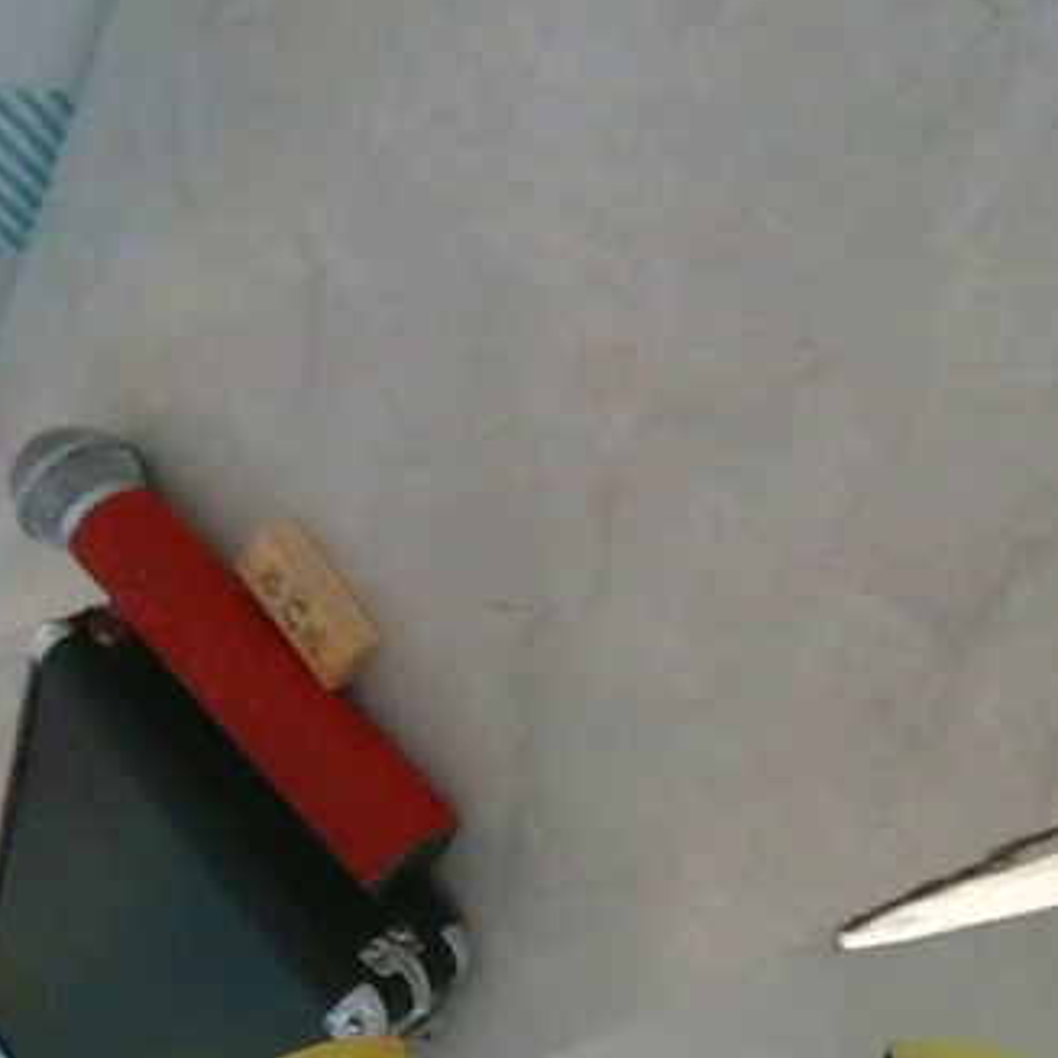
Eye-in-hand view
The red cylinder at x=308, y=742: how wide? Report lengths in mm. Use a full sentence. The red cylinder at x=308, y=742 is approximately 37 mm in width.
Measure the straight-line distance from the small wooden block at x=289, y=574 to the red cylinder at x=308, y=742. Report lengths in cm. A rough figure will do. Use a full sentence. Between the small wooden block at x=289, y=574 and the red cylinder at x=308, y=742, the distance is 6 cm.
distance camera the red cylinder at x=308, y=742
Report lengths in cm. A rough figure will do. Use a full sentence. Along the camera's viewing axis, the red cylinder at x=308, y=742 is 45 cm out.
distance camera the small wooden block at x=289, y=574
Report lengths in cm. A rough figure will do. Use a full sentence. The distance from the camera to the small wooden block at x=289, y=574 is 45 cm.
